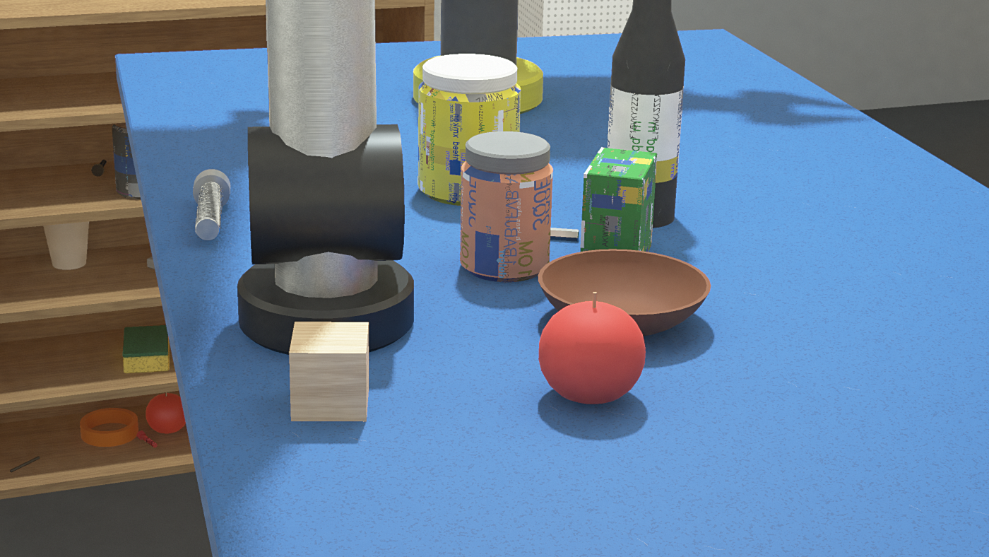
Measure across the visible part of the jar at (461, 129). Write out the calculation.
Physical size ≈ 8.6 cm
Opposite edges: (418, 129), (518, 129)
Size in the image = 518 - 418 = 100 px
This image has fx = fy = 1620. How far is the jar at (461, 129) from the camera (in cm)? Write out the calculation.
Depth = focal length · physical size / size in the image = 1620 · 8.6 / 100 = 139.3 cm
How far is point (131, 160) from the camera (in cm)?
238.4
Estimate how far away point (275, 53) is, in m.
1.076
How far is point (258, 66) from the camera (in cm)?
180.7
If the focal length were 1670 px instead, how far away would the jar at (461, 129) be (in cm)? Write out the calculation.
Depth = focal length · physical size / size in the image = 1670 · 8.6 / 100 = 143.6 cm
